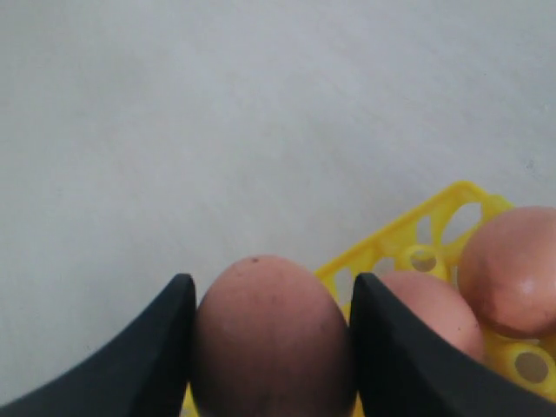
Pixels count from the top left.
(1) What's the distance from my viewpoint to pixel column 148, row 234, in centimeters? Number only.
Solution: 26.0
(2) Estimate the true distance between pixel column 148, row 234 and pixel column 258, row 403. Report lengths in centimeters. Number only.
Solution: 19.1
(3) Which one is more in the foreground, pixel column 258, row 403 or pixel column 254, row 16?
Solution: pixel column 258, row 403
